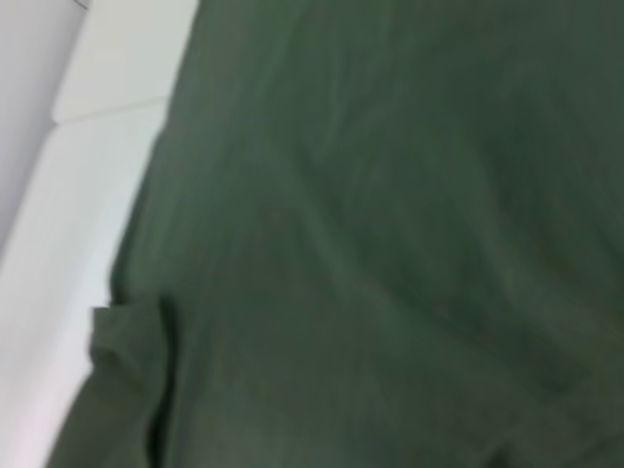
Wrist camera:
The depth of the surface at x=193, y=83 is 53.1 cm.
The surface at x=1, y=126 is more remote from the camera than the surface at x=304, y=101 by 31.4 cm.
In this photo, of the shirt @ x=390, y=244 and the surface at x=125, y=258, the more distant one is the surface at x=125, y=258.
Looking through the camera, the surface at x=457, y=253 is about 30.7 cm away.
The distance between the lens and the surface at x=307, y=386 is 34.0 cm.
